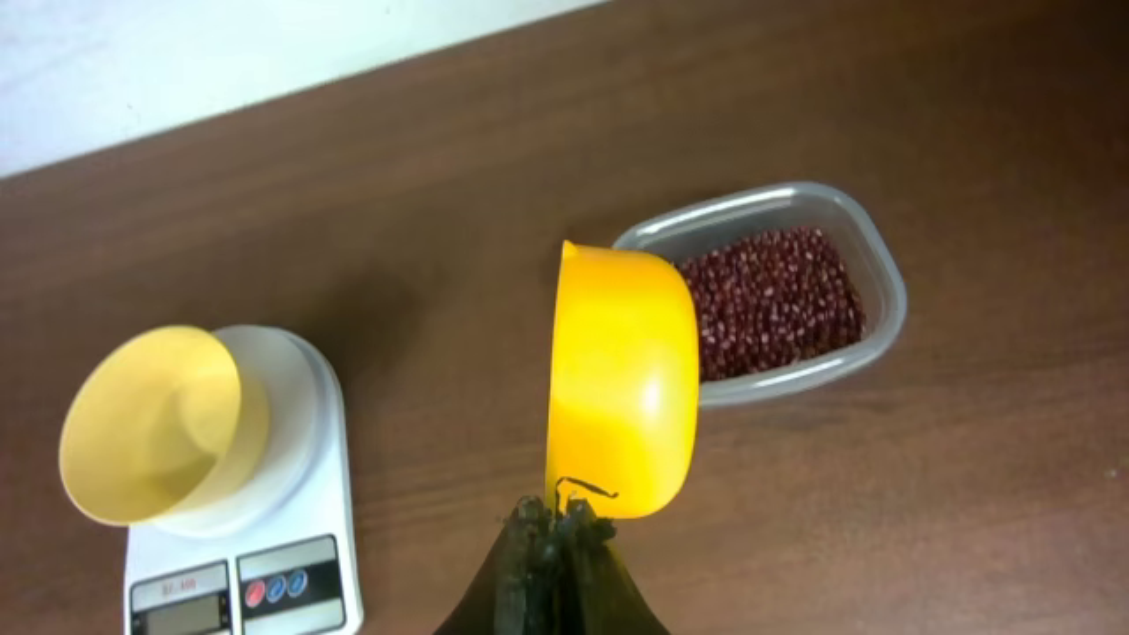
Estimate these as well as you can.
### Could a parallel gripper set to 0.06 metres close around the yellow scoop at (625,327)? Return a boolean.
true

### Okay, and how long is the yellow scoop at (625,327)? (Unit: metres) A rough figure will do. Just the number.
0.05

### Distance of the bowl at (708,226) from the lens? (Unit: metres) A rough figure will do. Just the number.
0.35

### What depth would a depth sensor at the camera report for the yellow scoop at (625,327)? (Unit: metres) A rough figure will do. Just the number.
0.10

